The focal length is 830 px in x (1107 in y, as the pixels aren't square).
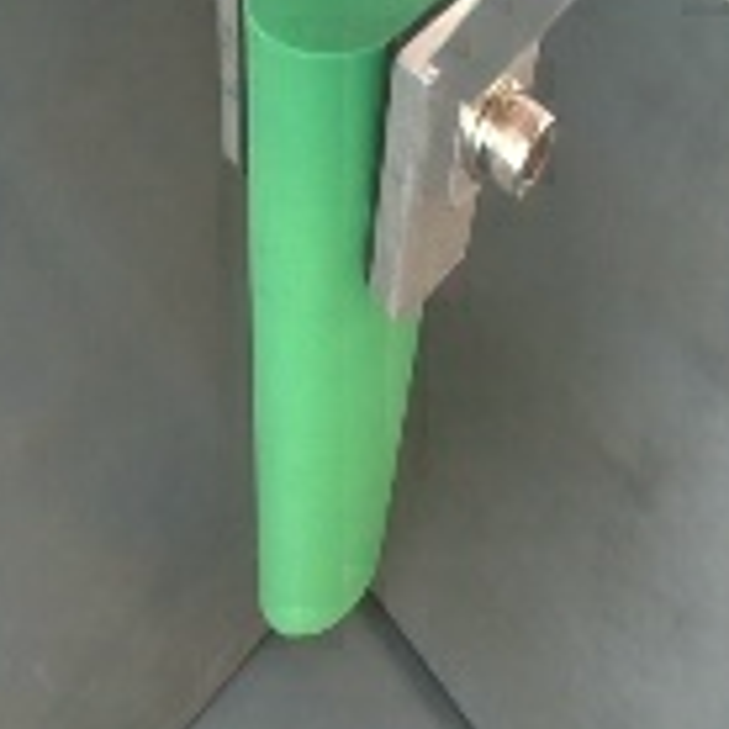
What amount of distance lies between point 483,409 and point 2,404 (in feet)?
0.51

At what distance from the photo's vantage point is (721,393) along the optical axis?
260 millimetres

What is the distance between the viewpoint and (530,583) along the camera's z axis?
284 millimetres

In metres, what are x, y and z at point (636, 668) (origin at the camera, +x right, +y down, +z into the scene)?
(0.085, 0.072, 0.270)

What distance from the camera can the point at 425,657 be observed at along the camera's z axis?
299mm

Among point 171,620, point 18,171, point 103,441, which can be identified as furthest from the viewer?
point 171,620

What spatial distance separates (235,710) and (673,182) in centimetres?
19.8

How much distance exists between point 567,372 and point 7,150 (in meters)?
0.18

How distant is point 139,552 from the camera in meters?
0.27

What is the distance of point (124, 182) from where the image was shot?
0.25m

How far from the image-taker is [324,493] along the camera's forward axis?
0.635 ft

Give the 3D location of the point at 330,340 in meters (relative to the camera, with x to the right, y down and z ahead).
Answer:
(-0.007, -0.003, 0.158)

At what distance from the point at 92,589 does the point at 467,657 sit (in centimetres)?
12.9

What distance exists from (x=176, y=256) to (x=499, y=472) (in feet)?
0.40

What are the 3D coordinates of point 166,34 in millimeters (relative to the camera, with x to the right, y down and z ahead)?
(-62, -77, 253)

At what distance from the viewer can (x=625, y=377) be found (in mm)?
271

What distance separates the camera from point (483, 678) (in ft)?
0.95

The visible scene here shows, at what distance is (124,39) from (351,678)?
0.604 ft

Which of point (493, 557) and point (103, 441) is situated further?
point (493, 557)

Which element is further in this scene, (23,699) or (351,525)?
(23,699)

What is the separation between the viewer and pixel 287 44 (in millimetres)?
119

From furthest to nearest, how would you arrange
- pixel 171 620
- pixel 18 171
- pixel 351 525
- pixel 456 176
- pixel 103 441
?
pixel 171 620
pixel 103 441
pixel 18 171
pixel 351 525
pixel 456 176
